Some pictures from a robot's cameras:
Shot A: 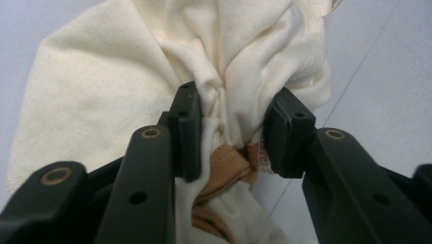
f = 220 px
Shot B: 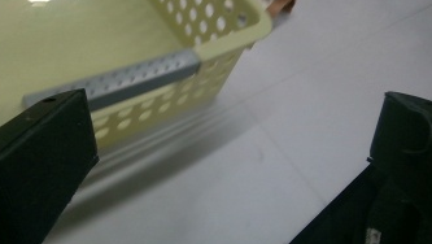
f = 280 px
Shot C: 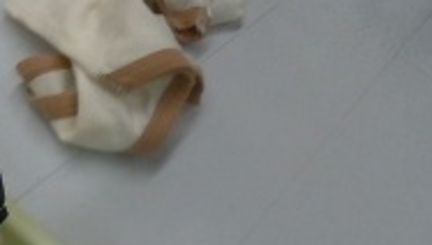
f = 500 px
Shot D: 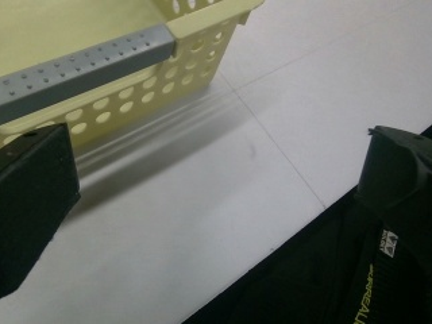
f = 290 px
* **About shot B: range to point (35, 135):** 6 cm
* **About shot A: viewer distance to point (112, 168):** 7 cm
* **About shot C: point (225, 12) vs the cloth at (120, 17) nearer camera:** The cloth at (120, 17)
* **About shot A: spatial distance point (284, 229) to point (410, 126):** 10 cm
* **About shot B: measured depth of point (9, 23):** 22 cm
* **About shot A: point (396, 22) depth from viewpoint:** 15 cm
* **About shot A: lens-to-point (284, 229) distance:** 11 cm
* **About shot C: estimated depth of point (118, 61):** 25 cm
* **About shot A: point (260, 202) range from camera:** 11 cm
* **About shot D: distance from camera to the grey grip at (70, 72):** 11 cm
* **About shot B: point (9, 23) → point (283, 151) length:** 24 cm
